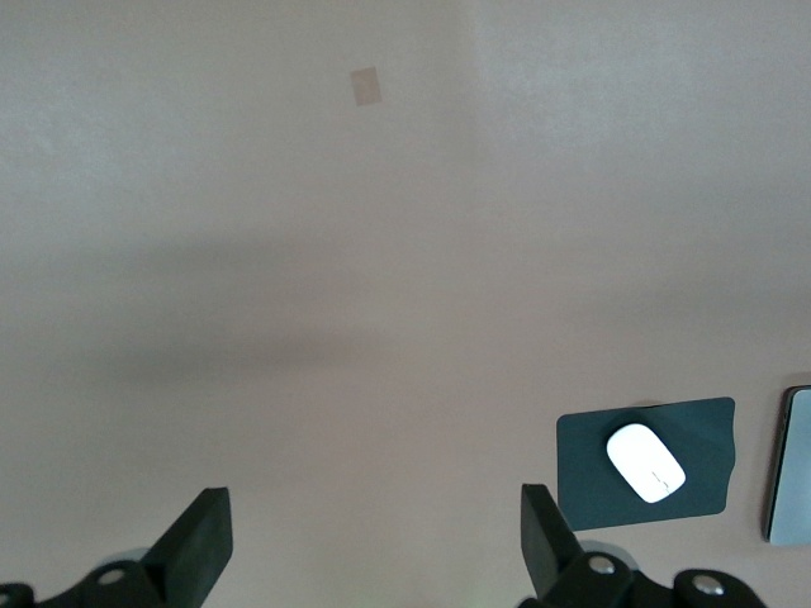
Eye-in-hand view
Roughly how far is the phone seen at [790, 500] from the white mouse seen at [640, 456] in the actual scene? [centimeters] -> roughly 21 centimeters
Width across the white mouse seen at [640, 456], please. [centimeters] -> roughly 5 centimeters
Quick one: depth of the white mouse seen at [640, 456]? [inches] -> roughly 21 inches
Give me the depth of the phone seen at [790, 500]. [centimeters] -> roughly 59 centimeters
